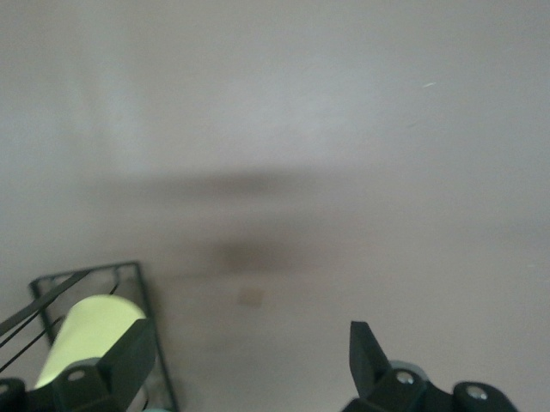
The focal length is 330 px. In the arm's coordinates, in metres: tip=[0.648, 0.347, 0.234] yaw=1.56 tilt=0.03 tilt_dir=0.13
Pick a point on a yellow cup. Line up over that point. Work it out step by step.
Yellow cup: at (90, 331)
Going straight down, the gripper lands at: (265, 228)
Gap right in the picture ≈ -0.156 m
Gap up in the picture ≈ -0.068 m
Picture right, in the arm's axes = (cos(yaw), sin(yaw)) = (cos(1.56), sin(1.56)) = (0.011, 1.000)
Picture up, in the arm's axes = (-sin(yaw), cos(yaw)) = (-1.000, 0.011)
Move = gap right × picture right + gap up × picture up = -0.156 × (0.011, 1.000) + (-0.068) × (-1.000, 0.011) = (0.066, -0.157) m
New position = tip + move = (0.648, 0.347) + (0.066, -0.157) = (0.714, 0.190) m
Length of the move = √(0.066² + (-0.157)²) = 0.170 m
Lined up before moving (within 0.02 m)? 0.170 ≥ 0.02, so no
